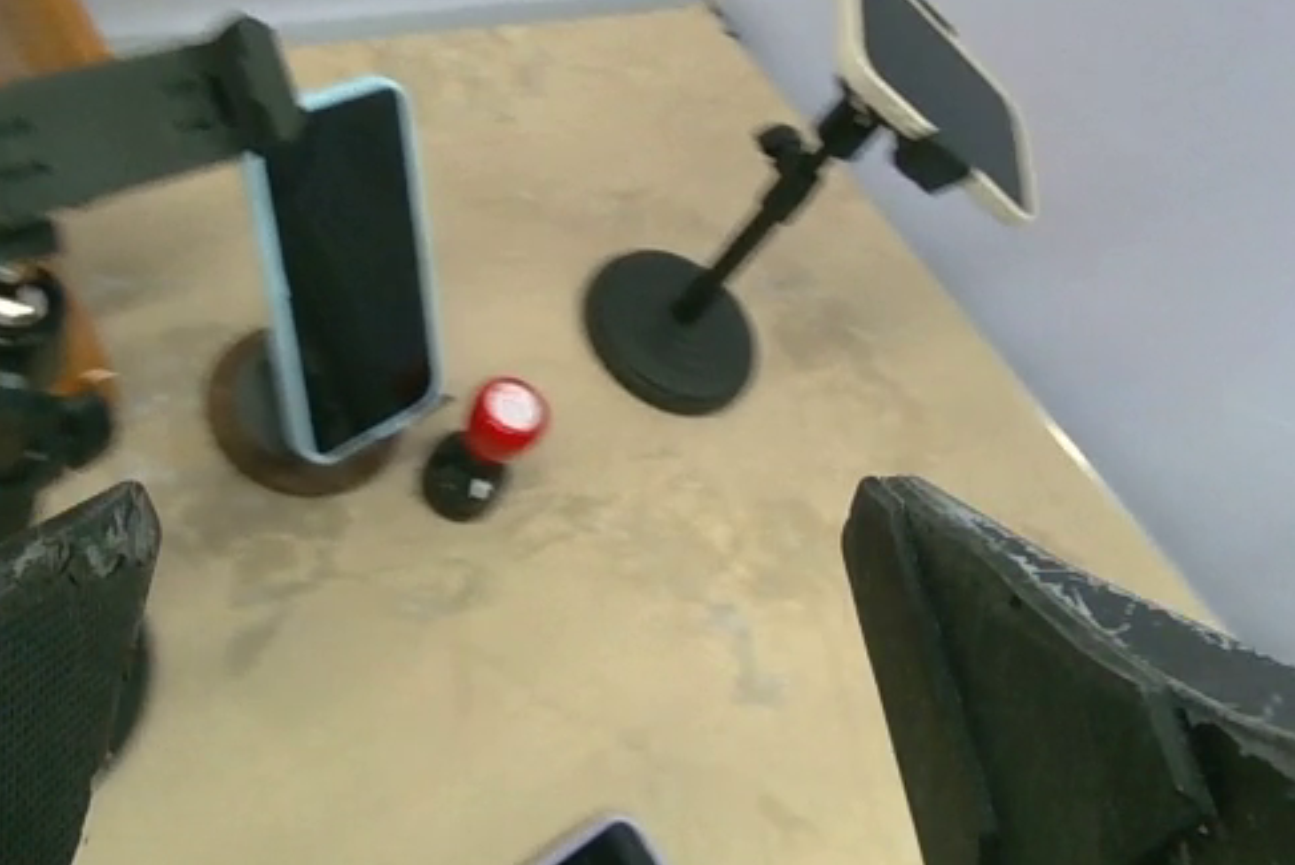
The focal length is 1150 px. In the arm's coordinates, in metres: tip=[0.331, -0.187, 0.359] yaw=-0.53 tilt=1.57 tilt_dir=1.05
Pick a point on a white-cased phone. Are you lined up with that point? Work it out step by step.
White-cased phone: pixel (937, 81)
Spot straight below the gripper: below the image
Gap right in the image ~ 0.221 m
Gap up in the image ~ 0.337 m
Image right, in the arm's axes = (cos(yaw), sin(yaw)) = (cos(-0.53), sin(-0.53)) = (0.863, -0.506)
Image up, in the arm's axes = (-sin(yaw), cos(yaw)) = (0.506, 0.863)
Move = gap right * image right + gap up * image up = 0.221 * (0.863, -0.506) + 0.337 * (0.506, 0.863) = (0.361, 0.179) m
Goal = tip + move = (0.331, -0.187) + (0.361, 0.179) = (0.692, -0.008) m
Length of the move = sqrt(0.361**2 + 0.179**2) = 0.403 m
Lined up (within 0.02 m)? 0.403 >= 0.02, so no
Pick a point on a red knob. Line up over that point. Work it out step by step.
Red knob: pixel (506, 421)
Spot straight below the gripper: below the image
Gap right in the image ~ 0.084 m
Gap up in the image ~ 0.219 m
Image right, in the arm's axes = (cos(yaw), sin(yaw)) = (cos(-0.53), sin(-0.53)) = (0.863, -0.506)
Image up, in the arm's axes = (-sin(yaw), cos(yaw)) = (0.506, 0.863)
Move = gap right * image right + gap up * image up = 0.084 * (0.863, -0.506) + 0.219 * (0.506, 0.863) = (0.183, 0.146) m
Goal = tip + move = (0.331, -0.187) + (0.183, 0.146) = (0.514, -0.041) m
Length of the move = sqrt(0.183**2 + 0.146**2) = 0.234 m
Lined up already (within 0.02 m)? 0.234 >= 0.02, so no
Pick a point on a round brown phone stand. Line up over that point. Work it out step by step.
Round brown phone stand: pixel (251, 421)
Spot straight below the gripper: below the image
Gap right in the image ~ -0.018 m
Gap up in the image ~ 0.232 m
Image right, in the arm's axes = (cos(yaw), sin(yaw)) = (cos(-0.53), sin(-0.53)) = (0.863, -0.506)
Image up, in the arm's axes = (-sin(yaw), cos(yaw)) = (0.506, 0.863)
Move = gap right * image right + gap up * image up = -0.018 * (0.863, -0.506) + 0.232 * (0.506, 0.863) = (0.102, 0.209) m
Goal = tip + move = (0.331, -0.187) + (0.102, 0.209) = (0.433, 0.022) m
Length of the move = sqrt(0.102**2 + 0.209**2) = 0.233 m
Lined up already (within 0.02 m)? 0.233 >= 0.02, so no
